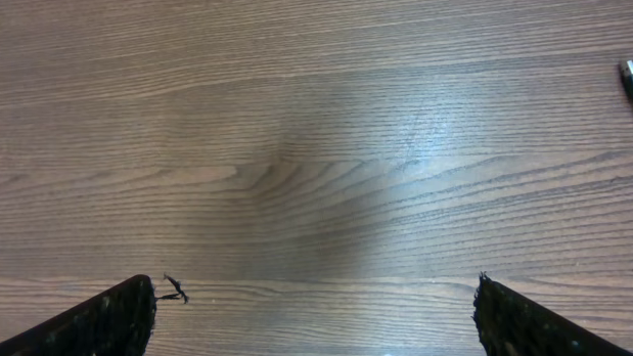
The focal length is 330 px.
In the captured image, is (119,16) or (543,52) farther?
(119,16)

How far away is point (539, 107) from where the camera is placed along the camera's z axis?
1.026ft

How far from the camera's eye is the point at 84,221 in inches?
14.86

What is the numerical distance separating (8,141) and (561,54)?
599mm

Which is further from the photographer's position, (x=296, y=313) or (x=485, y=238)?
(x=296, y=313)

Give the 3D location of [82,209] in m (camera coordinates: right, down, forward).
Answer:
(-0.266, 0.035, 0.377)

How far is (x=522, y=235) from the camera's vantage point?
1.049 ft

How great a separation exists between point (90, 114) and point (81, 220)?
121 millimetres

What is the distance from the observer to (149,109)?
0.361 m

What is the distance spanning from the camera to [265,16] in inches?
13.44

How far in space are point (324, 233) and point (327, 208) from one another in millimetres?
27

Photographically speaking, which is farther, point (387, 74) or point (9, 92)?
point (9, 92)

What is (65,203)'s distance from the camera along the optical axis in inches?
14.94

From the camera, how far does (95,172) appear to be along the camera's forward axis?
0.373m

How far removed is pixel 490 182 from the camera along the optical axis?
0.321 meters

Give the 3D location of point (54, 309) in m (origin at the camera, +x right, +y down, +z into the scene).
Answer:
(-0.306, 0.154, 0.388)

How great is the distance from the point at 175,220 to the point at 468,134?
0.318m

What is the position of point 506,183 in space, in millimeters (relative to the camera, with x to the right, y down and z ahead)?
(185, 5, 319)

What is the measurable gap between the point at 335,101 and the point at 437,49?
110 mm

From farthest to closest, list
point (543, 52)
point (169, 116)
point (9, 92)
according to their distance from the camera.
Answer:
point (9, 92), point (169, 116), point (543, 52)

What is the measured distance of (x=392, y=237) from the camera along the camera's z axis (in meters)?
0.335

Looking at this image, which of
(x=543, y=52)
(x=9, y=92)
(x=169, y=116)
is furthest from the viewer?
(x=9, y=92)

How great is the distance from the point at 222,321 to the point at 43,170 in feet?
0.884
